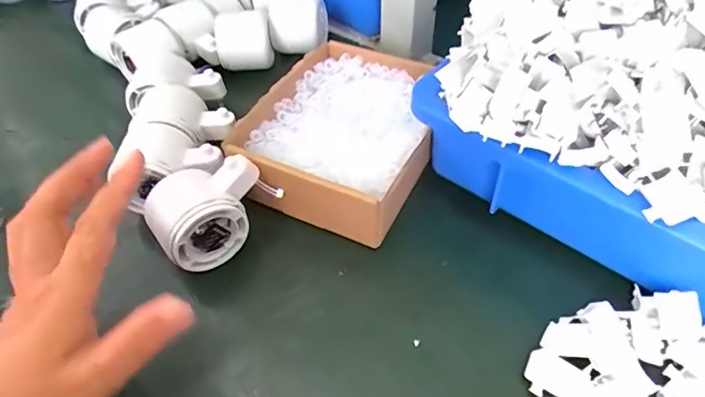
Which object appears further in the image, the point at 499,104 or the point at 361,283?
the point at 361,283

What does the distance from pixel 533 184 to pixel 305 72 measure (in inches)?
8.83

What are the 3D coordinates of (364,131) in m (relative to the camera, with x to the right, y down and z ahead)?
(0.010, -0.056, 0.397)

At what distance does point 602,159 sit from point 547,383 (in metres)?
0.136

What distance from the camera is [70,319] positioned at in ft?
0.744

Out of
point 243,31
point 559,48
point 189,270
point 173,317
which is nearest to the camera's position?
point 173,317

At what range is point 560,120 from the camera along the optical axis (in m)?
0.277

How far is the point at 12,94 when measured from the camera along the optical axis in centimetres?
64.3

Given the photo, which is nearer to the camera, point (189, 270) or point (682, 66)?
point (682, 66)

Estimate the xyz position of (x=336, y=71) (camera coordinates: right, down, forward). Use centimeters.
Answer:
(-1.5, -11.7, 44.2)

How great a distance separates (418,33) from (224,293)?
309mm

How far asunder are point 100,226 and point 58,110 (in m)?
0.520

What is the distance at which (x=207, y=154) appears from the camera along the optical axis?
362mm

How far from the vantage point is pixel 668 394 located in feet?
0.881

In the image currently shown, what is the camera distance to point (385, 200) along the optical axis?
1.067 ft

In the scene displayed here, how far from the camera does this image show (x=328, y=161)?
1.198 ft

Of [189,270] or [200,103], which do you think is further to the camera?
[200,103]

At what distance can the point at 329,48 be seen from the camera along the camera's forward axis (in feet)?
1.477

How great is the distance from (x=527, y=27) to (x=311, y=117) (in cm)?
17.9

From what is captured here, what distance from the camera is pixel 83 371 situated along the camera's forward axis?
22.1 cm

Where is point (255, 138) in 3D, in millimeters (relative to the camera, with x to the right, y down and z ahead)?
(-77, -48, 383)

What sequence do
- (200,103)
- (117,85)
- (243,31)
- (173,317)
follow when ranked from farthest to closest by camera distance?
(117,85), (243,31), (200,103), (173,317)

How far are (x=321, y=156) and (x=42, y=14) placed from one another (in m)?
0.449
